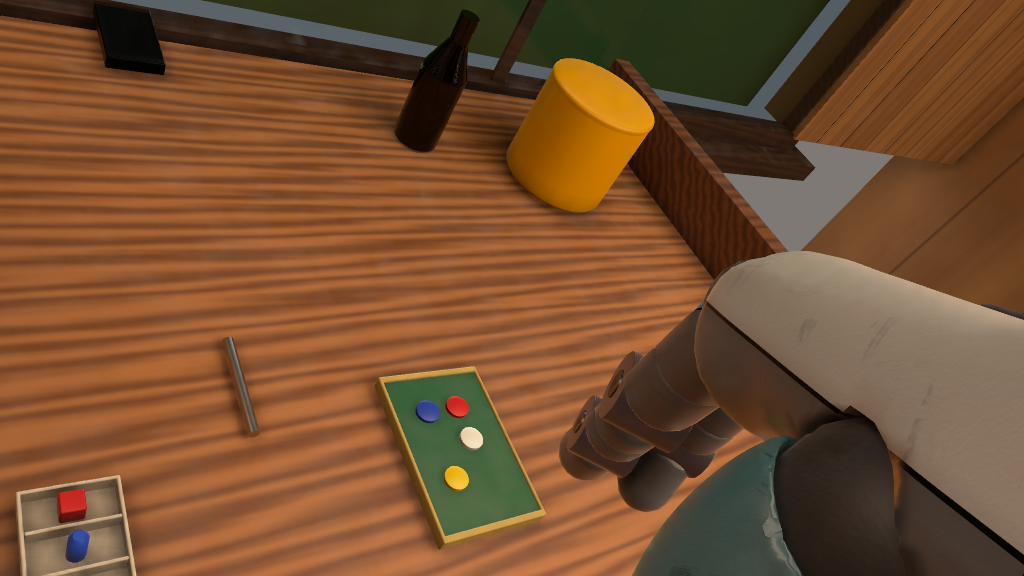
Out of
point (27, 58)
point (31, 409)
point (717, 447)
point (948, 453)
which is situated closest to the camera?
point (948, 453)

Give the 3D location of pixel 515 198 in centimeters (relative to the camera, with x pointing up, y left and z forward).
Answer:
(14.2, -0.6, 116.2)

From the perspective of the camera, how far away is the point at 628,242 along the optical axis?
48.31 inches

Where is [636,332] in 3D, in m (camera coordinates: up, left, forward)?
(-0.065, -0.181, 1.066)

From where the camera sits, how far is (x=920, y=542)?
7.6cm

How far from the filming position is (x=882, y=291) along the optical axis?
0.354 feet

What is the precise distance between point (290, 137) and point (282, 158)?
5.2 cm

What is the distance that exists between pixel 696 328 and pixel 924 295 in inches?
2.10

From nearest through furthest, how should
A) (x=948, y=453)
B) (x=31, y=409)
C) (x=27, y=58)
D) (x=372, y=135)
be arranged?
(x=948, y=453), (x=31, y=409), (x=27, y=58), (x=372, y=135)

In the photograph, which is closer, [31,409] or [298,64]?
[31,409]

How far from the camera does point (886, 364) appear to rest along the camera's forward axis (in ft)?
0.305

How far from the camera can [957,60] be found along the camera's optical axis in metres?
2.061

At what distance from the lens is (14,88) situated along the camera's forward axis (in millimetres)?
843

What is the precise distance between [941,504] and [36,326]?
0.753m

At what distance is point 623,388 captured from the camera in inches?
7.78

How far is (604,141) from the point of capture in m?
1.098

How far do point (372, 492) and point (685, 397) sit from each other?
0.577 m

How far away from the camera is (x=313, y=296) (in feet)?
2.736

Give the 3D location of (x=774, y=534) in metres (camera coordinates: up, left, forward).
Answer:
(-0.030, -0.032, 0.089)

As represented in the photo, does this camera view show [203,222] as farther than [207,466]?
Yes

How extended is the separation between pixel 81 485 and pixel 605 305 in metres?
0.703

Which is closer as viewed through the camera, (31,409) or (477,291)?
(31,409)

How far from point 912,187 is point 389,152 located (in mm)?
2345
